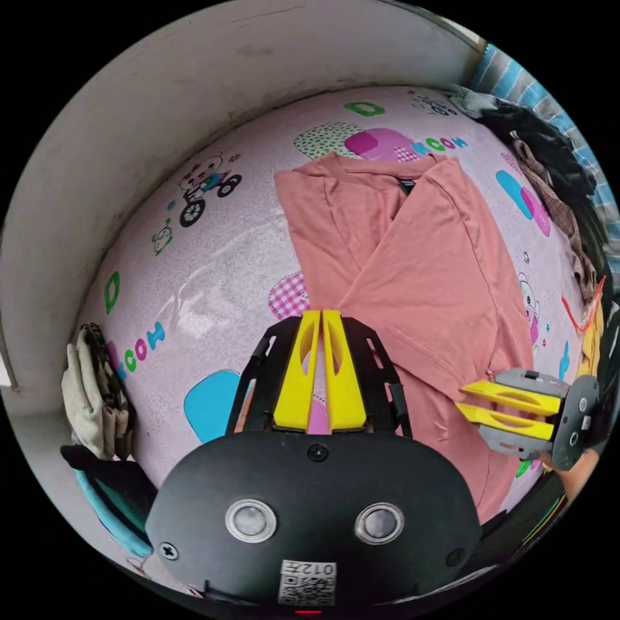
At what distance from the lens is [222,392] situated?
0.180m

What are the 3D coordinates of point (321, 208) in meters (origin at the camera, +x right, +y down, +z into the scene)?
(0.010, -0.115, 0.176)

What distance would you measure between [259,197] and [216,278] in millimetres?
116

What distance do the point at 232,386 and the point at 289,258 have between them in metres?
0.153

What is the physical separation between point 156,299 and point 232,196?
182mm

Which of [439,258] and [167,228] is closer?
[439,258]

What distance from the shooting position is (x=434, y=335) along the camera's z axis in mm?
148

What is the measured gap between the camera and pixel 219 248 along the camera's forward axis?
0.197 meters

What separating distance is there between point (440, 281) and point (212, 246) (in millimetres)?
264

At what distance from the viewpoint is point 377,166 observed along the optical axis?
17.7 centimetres

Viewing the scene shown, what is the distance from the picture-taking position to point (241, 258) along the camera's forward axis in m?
0.193

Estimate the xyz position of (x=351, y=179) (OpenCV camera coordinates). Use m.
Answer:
(0.047, -0.161, 0.179)

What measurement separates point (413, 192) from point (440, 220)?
4.5 cm

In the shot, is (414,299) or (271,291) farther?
(271,291)

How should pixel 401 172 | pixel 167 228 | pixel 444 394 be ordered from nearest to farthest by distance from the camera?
pixel 444 394 < pixel 401 172 < pixel 167 228

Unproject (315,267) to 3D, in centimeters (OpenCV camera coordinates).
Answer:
(0.3, -4.7, 17.4)

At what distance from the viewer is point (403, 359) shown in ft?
0.508

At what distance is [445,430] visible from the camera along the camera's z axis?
0.142 metres

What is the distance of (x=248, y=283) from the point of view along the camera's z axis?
189mm

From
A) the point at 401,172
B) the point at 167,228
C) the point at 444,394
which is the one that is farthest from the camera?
the point at 167,228

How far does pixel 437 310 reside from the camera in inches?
5.92

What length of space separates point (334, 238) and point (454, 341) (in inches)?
6.25

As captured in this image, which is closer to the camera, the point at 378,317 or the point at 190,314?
the point at 378,317
